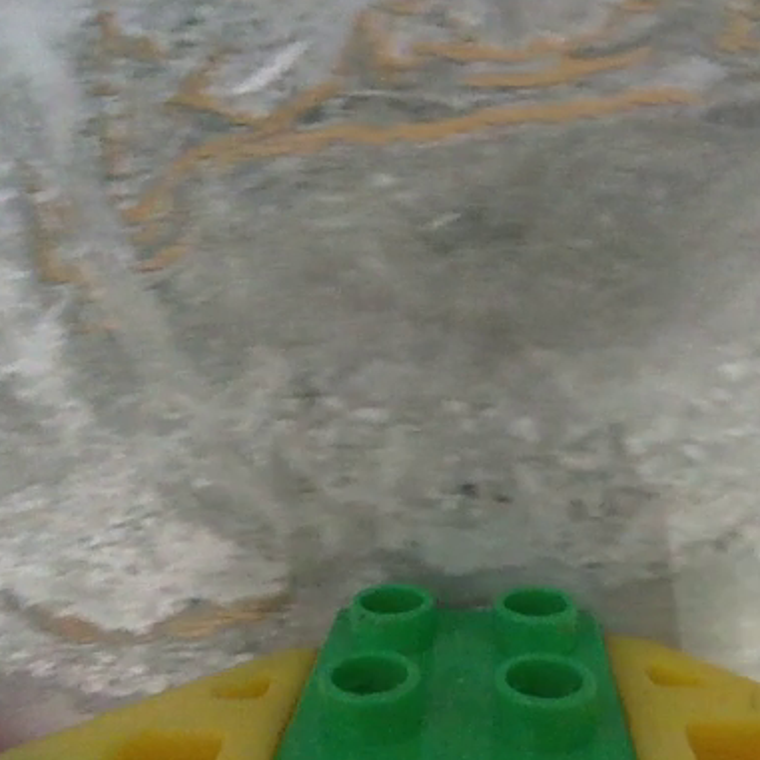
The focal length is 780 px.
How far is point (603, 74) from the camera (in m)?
0.09
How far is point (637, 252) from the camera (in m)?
0.09
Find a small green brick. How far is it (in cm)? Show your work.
Position in the image: (455, 739)
Edges: (290, 726), (625, 726)
Size in the image = 625 − 290 = 335 px
Physical size ≈ 3.0 cm
Depth = focal length × physical size ÷ size in the image = 780 × 3.0 ÷ 335 = 7.0 cm
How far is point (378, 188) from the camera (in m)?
0.09
